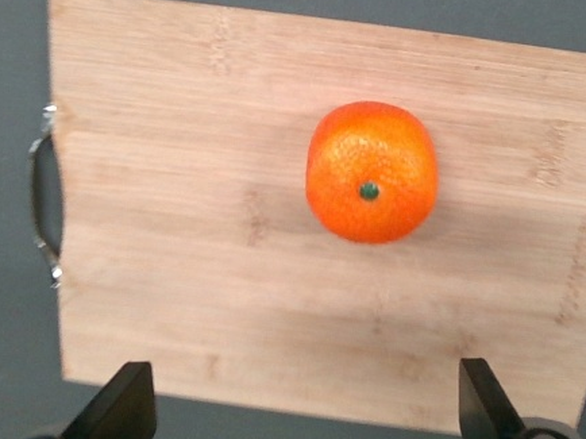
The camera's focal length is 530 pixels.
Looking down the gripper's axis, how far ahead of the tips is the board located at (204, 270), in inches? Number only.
5.8
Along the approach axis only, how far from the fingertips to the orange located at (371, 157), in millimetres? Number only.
75
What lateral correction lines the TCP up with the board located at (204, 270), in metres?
0.071 left
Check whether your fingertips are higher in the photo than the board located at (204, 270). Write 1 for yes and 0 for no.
0
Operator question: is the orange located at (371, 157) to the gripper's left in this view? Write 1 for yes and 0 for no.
0
